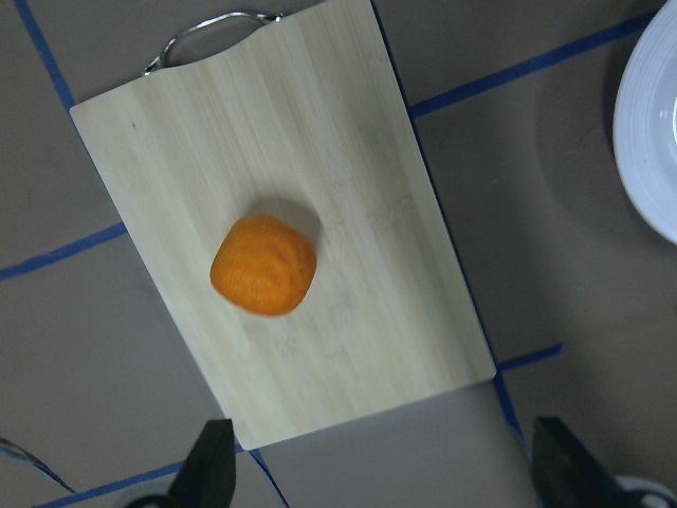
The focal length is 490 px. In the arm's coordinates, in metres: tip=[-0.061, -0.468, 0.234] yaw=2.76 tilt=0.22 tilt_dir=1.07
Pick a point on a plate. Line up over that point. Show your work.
Plate: pixel (645, 116)
Going straight down, the gripper lands at: (365, 237)
Gap right in the image ≈ 0.184 m
Gap up in the image ≈ 0.089 m
Image right, in the arm's axes = (cos(yaw), sin(yaw)) = (cos(2.76), sin(2.76)) = (-0.928, 0.372)
Image up, in the arm's axes = (-sin(yaw), cos(yaw)) = (-0.372, -0.928)
Move = gap right × image right + gap up × image up = 0.184 × (-0.928, 0.372) + 0.089 × (-0.372, -0.928) = (-0.204, -0.014) m
New position = tip + move = (-0.061, -0.468) + (-0.204, -0.014) = (-0.265, -0.482) m
Distance to move = √((-0.204)² + (-0.014)²) = 0.204 m
Already lined up (within 0.02 m)? 0.204 ≥ 0.02, so no
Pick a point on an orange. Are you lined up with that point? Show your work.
Orange: pixel (264, 264)
Going straight down, the gripper lands at: (365, 237)
Gap right in the image ≈ -0.066 m
Gap up in the image ≈ 0.000 m
Image right, in the arm's axes = (cos(yaw), sin(yaw)) = (cos(2.76), sin(2.76)) = (-0.928, 0.372)
Image up, in the arm's axes = (-sin(yaw), cos(yaw)) = (-0.372, -0.928)
Move = gap right × image right + gap up × image up = -0.066 × (-0.928, 0.372) + 0.000 × (-0.372, -0.928) = (0.061, -0.025) m
New position = tip + move = (-0.061, -0.468) + (0.061, -0.025) = (0.000, -0.493) m
Distance to move = √(0.061² + (-0.025)²) = 0.066 m
Lined up (within 0.02 m)? 0.066 ≥ 0.02, so no
